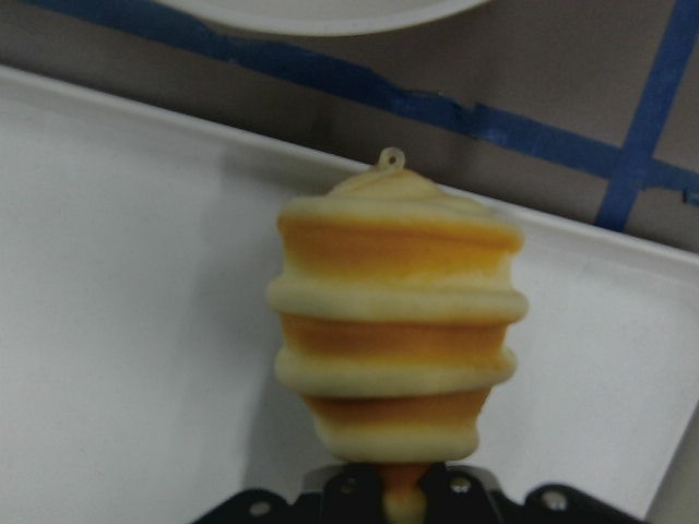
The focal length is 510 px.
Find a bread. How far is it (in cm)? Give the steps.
Position in the image: (395, 328)
Opposite edges: (315, 428), (463, 198)
Size in pixels = √((463 − 315)² + (428 − 198)²) = 274 px
Actual size ≈ 6.3 cm
Depth = focal length × actual size ÷ size in pixels = 510 × 6.3 ÷ 274 = 11.7 cm
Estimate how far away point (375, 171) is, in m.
0.126
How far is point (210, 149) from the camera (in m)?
0.149
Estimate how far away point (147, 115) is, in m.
0.145
